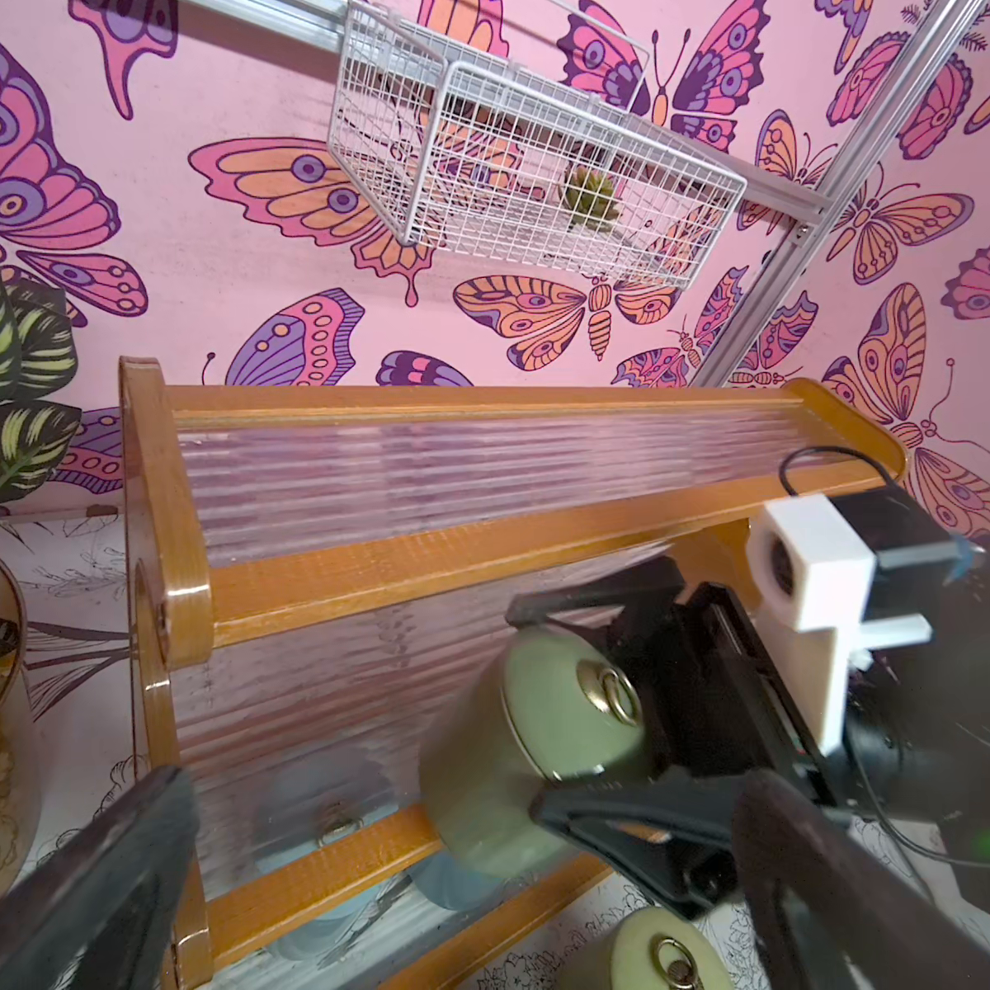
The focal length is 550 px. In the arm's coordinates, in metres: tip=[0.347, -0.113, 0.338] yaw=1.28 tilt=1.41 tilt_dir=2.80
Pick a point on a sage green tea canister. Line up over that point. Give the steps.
Sage green tea canister: pixel (545, 719)
Where the gripper would land: (406, 895)
Gap right in the image ≈ 0.057 m
Gap up in the image ≈ 0.074 m
Image right, in the arm's axes = (cos(yaw), sin(yaw)) = (cos(1.28), sin(1.28)) = (0.287, 0.958)
Image up, in the arm's axes = (-sin(yaw), cos(yaw)) = (-0.958, 0.287)
Move = gap right · image right + gap up · image up = 0.057 · (0.287, 0.958) + 0.074 · (-0.958, 0.287) = (-0.055, 0.076) m
Target = tip + move = (0.347, -0.113) + (-0.055, 0.076) = (0.292, -0.037) m
Distance to move = √((-0.055)² + 0.076²) = 0.094 m
Lined up before moving (within 0.02 m)? 0.094 ≥ 0.02, so no
